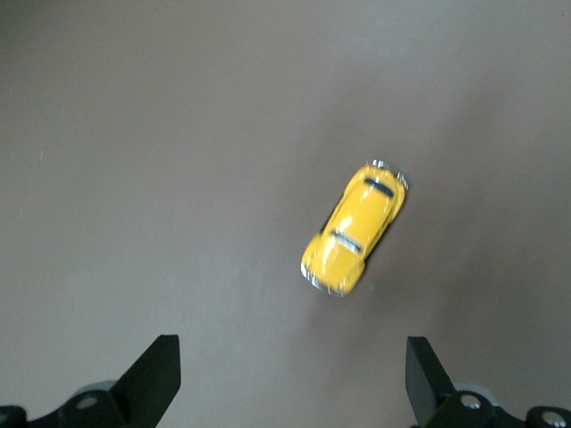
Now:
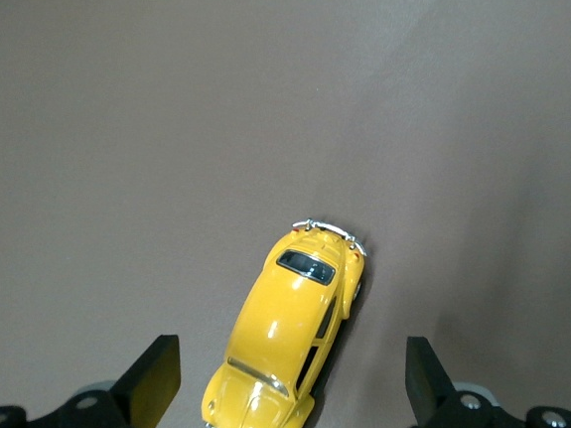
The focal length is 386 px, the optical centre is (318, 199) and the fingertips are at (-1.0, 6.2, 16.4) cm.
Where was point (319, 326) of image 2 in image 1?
[383, 221]
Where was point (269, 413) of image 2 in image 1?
[345, 262]
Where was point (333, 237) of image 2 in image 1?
[390, 174]
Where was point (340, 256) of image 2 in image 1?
[395, 186]
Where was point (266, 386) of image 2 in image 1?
[347, 246]
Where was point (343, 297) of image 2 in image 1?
[394, 210]
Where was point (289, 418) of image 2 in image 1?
[355, 270]
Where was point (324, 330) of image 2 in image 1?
[383, 225]
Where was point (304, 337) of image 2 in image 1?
[375, 224]
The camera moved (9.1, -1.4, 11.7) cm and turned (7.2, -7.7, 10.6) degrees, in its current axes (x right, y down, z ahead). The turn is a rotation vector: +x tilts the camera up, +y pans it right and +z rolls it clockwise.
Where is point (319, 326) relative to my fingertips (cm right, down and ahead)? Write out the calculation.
In image 1: (383, 221)
Lens distortion: small
With the camera's turn undone = (383, 221) rotated by (-7.2, 7.7, -10.6) degrees = (447, 254)
Shift in x = 447 - 319 = 128 px
Pixels from centre = 447 - 318 = 129 px
Depth = (focal length * move right - pixels from centre * move ahead) / shift = (386 * 9.1 - 129 * 11.7) / 128 = (3512.6 - 1509.3) / 128 = 2003.3 / 128 = 15.7 cm
Right of the camera = (x - centre x) * depth / focal length = (319 - 318) * 15.7 / 386 = 0.0 cm
Down from the camera = (y - centre y) * depth / focal length = (326 - 199) * 15.7 / 386 = 5.2 cm
From the fingertips = (right, down, depth) - fingertips = (0.0, 5.2, 15.7) - (-1.0, 6.2, 16.4) = (1.0, -1.0, -0.7) cm
Would closing now pinch that exact spot? maybe
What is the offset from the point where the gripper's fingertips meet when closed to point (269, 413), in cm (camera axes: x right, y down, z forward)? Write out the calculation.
In image 1: (345, 262)
Lens distortion: small
With the camera's turn undone = (345, 262) rotated by (-7.2, 7.7, -10.6) degrees = (416, 303)
Shift in x = 416 - 269 = 147 px
Pixels from centre = 416 - 318 = 98 px
Depth = (focal length * move right - pixels from centre * move ahead) / shift = (386 * 9.1 - 98 * 11.7) / 147 = (3512.6 - 1146.6) / 147 = 2366 / 147 = 16.1 cm
Right of the camera = (x - centre x) * depth / focal length = (269 - 318) * 16.1 / 386 = -2.0 cm
Down from the camera = (y - centre y) * depth / focal length = (413 - 199) * 16.1 / 386 = 8.9 cm
From the fingertips = (right, down, depth) - fingertips = (-2.0, 8.9, 16.1) - (-1.0, 6.2, 16.4) = (-1.0, 2.7, -0.3) cm
Would closing now pinch that exact spot? no
